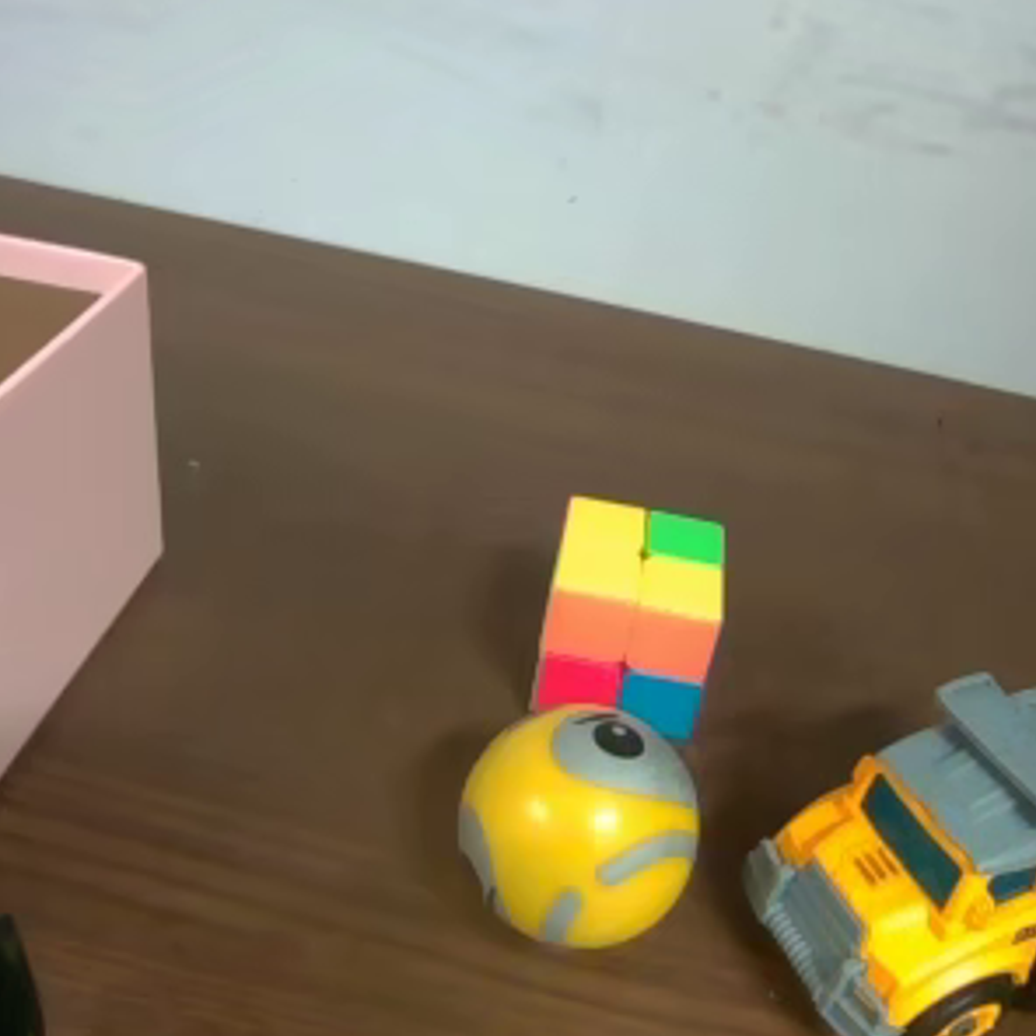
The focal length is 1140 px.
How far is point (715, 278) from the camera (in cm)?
61.5
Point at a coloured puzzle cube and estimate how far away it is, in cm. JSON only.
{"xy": [631, 635], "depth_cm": 32.4}
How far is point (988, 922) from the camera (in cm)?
25.4
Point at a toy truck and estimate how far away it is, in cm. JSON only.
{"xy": [950, 890], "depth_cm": 25.0}
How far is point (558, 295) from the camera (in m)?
0.608
